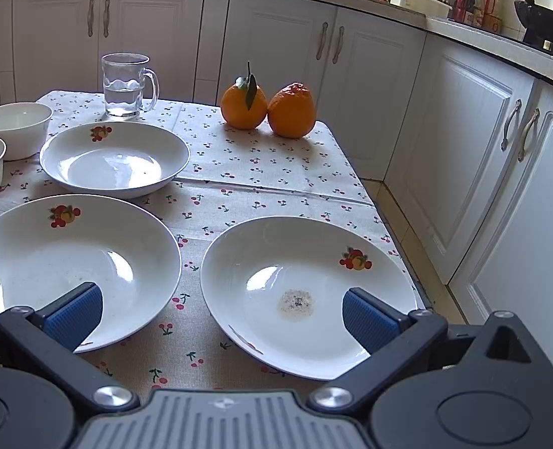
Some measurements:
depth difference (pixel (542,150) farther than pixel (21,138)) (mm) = 365
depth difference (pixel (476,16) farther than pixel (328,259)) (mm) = 963
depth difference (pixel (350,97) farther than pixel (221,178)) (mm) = 899
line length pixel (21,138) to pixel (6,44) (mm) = 1144
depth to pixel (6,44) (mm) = 1038
